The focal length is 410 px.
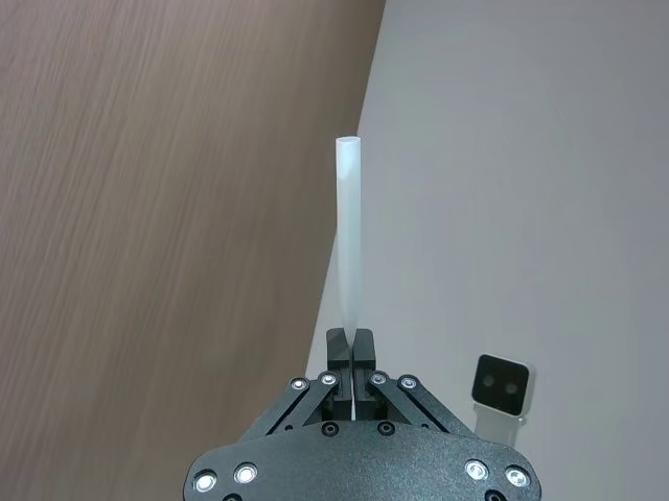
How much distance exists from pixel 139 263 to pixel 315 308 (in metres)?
0.48

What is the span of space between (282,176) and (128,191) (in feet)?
0.96

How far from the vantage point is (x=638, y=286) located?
0.68 m

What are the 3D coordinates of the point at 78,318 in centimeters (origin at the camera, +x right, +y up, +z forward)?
(-21.9, -5.7, 35.0)

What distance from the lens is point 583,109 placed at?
2.476ft

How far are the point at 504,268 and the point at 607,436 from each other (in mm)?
318

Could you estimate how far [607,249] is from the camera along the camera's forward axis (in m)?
0.71

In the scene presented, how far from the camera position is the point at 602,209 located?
720 mm

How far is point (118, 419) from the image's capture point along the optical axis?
409 mm

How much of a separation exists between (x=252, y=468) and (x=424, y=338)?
2.318 feet

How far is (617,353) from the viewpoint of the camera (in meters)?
0.68

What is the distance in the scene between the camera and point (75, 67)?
31.4 centimetres

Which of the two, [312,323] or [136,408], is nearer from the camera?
[136,408]

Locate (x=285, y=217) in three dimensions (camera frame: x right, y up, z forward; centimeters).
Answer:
(-7.7, 5.7, 66.9)

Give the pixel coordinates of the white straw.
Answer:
[347,240]

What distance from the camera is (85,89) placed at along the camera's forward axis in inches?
12.76

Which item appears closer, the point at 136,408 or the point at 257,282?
the point at 136,408

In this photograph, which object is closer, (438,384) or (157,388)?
(157,388)
